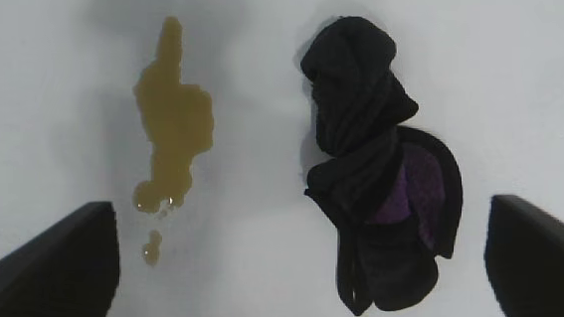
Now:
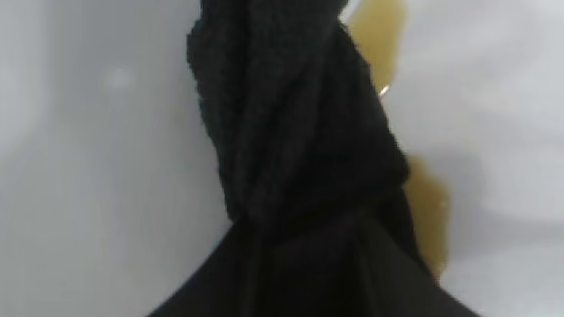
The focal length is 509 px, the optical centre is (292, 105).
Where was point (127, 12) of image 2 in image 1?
[74, 33]
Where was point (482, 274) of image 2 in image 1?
[237, 116]
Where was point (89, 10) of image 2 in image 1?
[57, 35]
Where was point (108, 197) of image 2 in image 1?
[76, 118]
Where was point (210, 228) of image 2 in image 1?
[122, 122]
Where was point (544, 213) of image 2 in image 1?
[258, 84]
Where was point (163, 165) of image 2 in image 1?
[98, 98]
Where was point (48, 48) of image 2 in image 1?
[41, 56]
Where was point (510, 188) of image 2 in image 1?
[243, 76]
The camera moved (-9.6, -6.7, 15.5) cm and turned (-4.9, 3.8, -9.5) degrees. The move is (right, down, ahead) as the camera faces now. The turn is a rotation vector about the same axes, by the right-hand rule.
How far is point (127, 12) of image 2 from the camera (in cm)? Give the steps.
Match in image 1: (74, 33)
Lens distortion: small
Without the rotation = (74, 33) rotated by (4.9, -3.8, 9.5) degrees = (48, -55)
Disparity in x = 48 - 127 = -79 px
Pixels from centre = 48 - 292 = -244 px
Depth = (focal length × move right - pixels from centre × move ahead) / disparity = (509 × (-9.6) - (-244) × 15.5) / (-79) = (-4886.4 - (-3782)) / (-79) = -1104.4 / (-79) = 14.0 cm
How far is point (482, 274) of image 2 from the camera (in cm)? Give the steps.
Match in image 1: (237, 116)
Lens distortion: small
Without the rotation = (237, 116) rotated by (4.9, -3.8, 9.5) degrees = (205, 60)
Disparity in x = 205 - 482 = -277 px
Pixels from centre = 205 - 292 = -87 px
Depth = (focal length × move right - pixels from centre × move ahead) / disparity = (509 × (-9.6) - (-87) × 15.5) / (-277) = (-4886.4 - (-1348.5)) / (-277) = -3537.9 / (-277) = 12.8 cm
